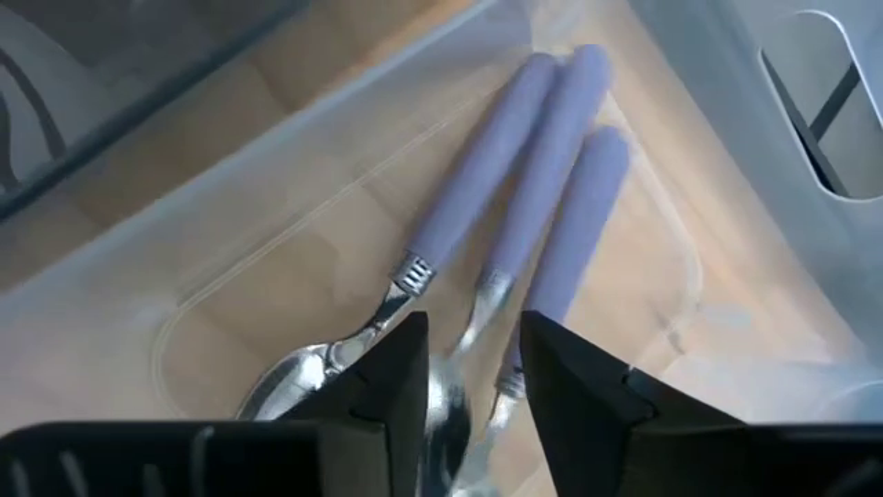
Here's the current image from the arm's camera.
To separate the smooth lilac-handled utensil at [298, 374] from the gripper, is it good advice to move the smooth lilac-handled utensil at [298, 374] toward the camera image's right?
No
Using only one horizontal arrow key, which one, right or left, walks a crosshair from the handle at [473, 184] onto the smooth lilac-handled utensil at [298, 374]?
Left
Which way should the lavender-handled utensil at [602, 164] be pushed to move it toward the nearest side edge of the photo, right or left?
Right
If the lavender-handled utensil at [602, 164] were nudged away from the picture's centre line, which way would it travel, right or left?
Right
